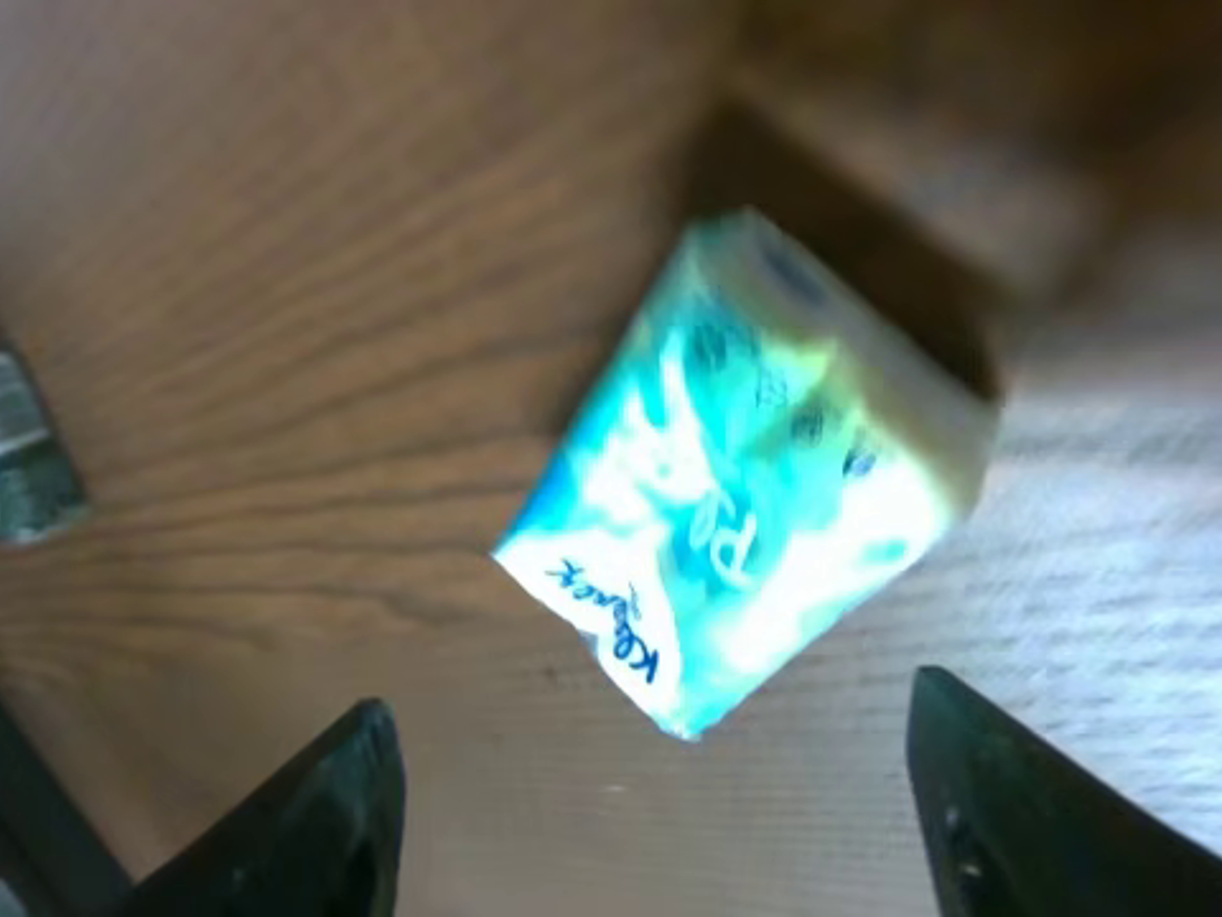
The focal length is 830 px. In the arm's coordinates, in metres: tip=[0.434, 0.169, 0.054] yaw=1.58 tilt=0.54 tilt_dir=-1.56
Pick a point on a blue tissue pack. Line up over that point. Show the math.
Blue tissue pack: at (739, 472)
Going straight down, the gripper lands at: (735, 628)
Gap right in the picture ≈ -0.001 m
Gap up in the picture ≈ 0.024 m
Picture right, in the arm's axes = (cos(yaw), sin(yaw)) = (cos(1.58), sin(1.58)) = (-0.009, 1.000)
Picture up, in the arm's axes = (-sin(yaw), cos(yaw)) = (-1.000, -0.009)
Move = gap right × picture right + gap up × picture up = -0.001 × (-0.009, 1.000) + 0.024 × (-1.000, -0.009) = (-0.024, -0.001) m
Target = tip + move = (0.434, 0.169) + (-0.024, -0.001) = (0.410, 0.168) m
Distance to move = √((-0.024)² + (-0.001)²) = 0.024 m
Lined up before moving (within 0.02 m)? 0.024 ≥ 0.02, so no
